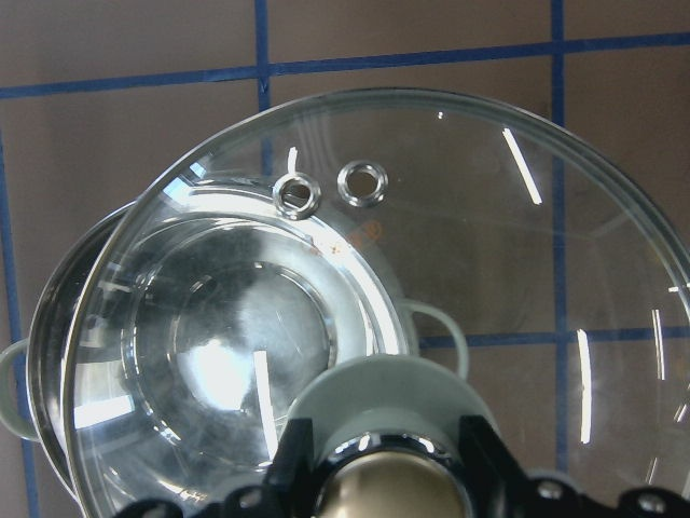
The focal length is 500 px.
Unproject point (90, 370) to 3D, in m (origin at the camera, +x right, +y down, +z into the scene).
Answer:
(-0.107, 0.047, 0.203)

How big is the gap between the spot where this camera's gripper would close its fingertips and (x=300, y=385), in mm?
125

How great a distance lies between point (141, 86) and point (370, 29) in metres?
0.199

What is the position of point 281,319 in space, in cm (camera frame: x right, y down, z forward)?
(-3.9, 3.6, 27.7)

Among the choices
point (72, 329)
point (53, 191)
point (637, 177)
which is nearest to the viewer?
point (72, 329)

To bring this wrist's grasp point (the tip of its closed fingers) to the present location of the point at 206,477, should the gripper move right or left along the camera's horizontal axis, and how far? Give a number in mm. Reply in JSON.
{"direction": "left", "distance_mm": 79}

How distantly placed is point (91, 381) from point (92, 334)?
0.020m

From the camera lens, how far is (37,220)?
438mm

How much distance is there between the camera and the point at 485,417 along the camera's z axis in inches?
5.99

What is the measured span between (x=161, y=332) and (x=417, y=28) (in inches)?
12.38

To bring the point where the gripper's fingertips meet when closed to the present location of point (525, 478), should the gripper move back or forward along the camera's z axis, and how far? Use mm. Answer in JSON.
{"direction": "back", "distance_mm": 45}

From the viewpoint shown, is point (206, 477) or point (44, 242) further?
point (44, 242)

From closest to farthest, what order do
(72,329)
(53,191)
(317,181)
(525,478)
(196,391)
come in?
(525,478), (72,329), (317,181), (196,391), (53,191)

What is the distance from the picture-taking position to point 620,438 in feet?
1.192

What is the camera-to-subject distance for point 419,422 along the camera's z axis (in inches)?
5.73

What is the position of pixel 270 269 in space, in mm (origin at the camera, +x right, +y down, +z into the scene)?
(-43, 7, 262)

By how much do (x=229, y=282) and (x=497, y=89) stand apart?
11.02 inches

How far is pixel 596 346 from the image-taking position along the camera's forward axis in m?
0.379

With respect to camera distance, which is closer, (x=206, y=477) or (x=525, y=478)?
(x=525, y=478)

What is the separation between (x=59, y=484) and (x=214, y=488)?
1.044 ft

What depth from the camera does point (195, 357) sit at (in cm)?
25.4

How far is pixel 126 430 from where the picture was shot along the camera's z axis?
0.218 m

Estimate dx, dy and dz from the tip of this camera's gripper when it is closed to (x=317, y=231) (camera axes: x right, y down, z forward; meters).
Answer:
(-0.028, -0.072, 0.086)

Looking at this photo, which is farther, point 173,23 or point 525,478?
point 173,23

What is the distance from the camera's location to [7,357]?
0.336 m

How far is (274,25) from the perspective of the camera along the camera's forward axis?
413mm

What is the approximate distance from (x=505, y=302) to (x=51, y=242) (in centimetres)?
39.7
